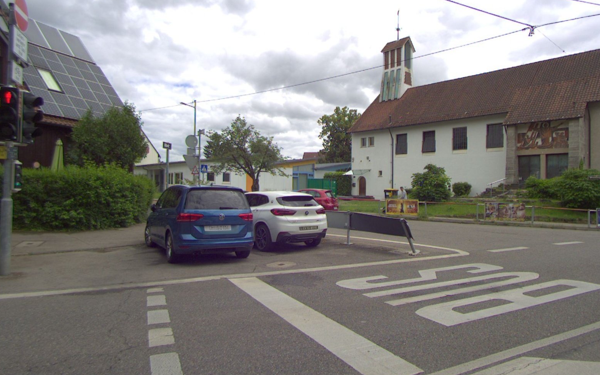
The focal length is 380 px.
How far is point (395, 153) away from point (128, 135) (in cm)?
3299

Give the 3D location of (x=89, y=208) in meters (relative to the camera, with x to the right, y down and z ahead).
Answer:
(-6.91, 0.65, 12.29)

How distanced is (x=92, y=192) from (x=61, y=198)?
0.89 metres

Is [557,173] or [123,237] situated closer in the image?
[123,237]

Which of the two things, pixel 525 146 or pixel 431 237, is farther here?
pixel 525 146

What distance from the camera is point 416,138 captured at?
4124 centimetres

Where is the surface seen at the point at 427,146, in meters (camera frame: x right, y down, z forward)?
(13.39, -4.11, 40.14)

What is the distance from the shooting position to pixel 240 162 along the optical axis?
3375 centimetres

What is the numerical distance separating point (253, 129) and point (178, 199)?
2697 centimetres

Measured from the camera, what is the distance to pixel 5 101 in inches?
238

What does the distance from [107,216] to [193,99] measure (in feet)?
65.3

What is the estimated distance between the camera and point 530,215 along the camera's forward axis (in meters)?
19.6

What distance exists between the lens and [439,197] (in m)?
25.4

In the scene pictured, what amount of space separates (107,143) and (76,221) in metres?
5.74

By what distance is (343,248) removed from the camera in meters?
9.30

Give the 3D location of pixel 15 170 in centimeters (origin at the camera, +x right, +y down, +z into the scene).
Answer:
(-490, -29, 640)

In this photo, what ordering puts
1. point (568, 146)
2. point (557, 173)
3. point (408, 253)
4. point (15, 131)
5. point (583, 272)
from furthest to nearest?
point (568, 146) → point (557, 173) → point (408, 253) → point (583, 272) → point (15, 131)

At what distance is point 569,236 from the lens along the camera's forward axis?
12.5m

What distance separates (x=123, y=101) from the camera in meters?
15.4

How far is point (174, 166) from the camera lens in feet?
137

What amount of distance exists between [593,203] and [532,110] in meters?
12.2

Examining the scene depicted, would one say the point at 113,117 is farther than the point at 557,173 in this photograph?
No

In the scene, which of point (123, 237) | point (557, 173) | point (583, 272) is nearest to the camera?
point (583, 272)
